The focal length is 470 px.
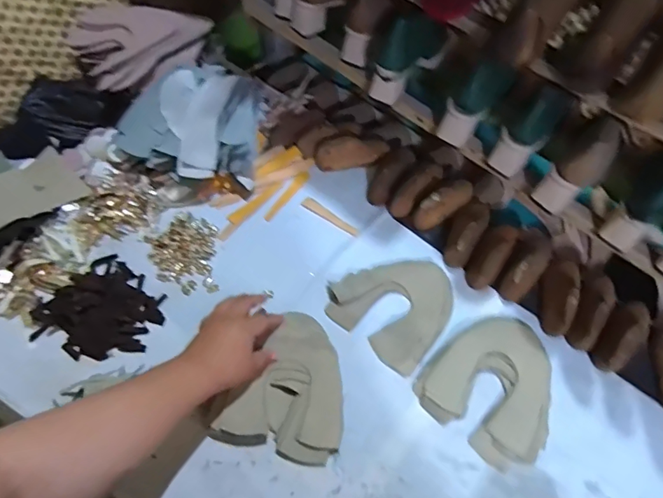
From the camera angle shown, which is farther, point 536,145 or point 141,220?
point 141,220

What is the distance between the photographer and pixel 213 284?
72.1 cm

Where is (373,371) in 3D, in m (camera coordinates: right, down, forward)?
(0.059, 0.172, 0.660)

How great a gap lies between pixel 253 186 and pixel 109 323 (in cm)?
31.4

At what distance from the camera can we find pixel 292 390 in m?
0.631

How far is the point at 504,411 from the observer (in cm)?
63.7

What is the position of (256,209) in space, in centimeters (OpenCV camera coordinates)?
(-12.8, -6.7, 80.3)

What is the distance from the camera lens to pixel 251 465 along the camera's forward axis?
59.5 centimetres

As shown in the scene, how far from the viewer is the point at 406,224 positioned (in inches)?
31.67

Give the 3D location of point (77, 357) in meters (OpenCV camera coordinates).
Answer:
(-0.352, 0.150, 0.660)

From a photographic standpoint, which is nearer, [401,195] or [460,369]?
[460,369]

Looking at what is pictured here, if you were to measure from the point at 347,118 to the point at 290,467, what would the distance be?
0.635 metres

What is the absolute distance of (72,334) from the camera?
2.207 feet

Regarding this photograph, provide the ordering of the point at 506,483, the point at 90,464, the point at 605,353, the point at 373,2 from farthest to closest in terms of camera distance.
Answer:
the point at 373,2
the point at 605,353
the point at 506,483
the point at 90,464

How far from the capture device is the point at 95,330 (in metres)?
0.654

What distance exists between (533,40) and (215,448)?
0.626 metres

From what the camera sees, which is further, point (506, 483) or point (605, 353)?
point (605, 353)

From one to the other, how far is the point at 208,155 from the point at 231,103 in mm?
93

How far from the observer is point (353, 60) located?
819 mm

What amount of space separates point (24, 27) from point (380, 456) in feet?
3.018

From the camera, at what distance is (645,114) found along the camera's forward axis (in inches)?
20.44

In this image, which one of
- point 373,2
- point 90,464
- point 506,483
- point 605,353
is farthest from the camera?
point 373,2

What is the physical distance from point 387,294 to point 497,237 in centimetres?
19.6
